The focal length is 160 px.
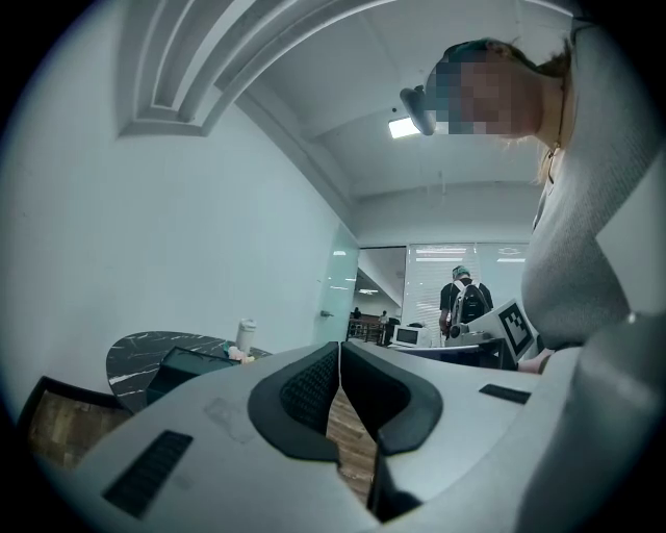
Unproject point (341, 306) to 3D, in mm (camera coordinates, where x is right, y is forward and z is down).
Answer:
(90, 2422, 644)

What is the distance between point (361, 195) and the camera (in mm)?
3096

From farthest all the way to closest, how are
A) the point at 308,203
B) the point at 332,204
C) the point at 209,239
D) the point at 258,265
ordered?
the point at 332,204 > the point at 308,203 > the point at 258,265 > the point at 209,239

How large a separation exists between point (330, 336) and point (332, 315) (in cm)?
38.2

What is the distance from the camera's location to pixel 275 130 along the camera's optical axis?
4.795 ft

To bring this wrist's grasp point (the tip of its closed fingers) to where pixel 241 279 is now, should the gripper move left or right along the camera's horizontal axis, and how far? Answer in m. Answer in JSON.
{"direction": "left", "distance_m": 0.757}

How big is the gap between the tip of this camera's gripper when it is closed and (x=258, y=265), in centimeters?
134.3

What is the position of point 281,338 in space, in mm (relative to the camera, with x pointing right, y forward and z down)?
(-554, 1465, 744)

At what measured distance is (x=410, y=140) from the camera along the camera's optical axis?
176.4 cm

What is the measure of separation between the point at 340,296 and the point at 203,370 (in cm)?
214.7

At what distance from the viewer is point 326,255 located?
2.12 m

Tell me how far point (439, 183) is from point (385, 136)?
1.29 m

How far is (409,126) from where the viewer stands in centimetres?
117.7

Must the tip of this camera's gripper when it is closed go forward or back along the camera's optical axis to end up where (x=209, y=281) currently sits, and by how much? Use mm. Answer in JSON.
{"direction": "forward", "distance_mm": 816}

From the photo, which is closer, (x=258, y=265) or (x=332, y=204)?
(x=258, y=265)

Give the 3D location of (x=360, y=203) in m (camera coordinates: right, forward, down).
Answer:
(0.527, 3.241, -1.345)

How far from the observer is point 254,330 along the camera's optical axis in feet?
2.34

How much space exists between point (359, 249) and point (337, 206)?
0.89 meters

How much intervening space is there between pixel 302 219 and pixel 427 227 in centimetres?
201.2

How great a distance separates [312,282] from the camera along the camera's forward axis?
1.88 meters

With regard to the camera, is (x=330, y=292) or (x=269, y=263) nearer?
(x=269, y=263)

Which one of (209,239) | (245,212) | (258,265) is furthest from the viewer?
(258,265)

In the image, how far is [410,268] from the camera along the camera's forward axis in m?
2.35

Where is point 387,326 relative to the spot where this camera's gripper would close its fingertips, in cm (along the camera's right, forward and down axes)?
(140.4, 393.7, 161.6)

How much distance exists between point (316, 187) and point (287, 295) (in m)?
1.65

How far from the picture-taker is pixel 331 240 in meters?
2.22
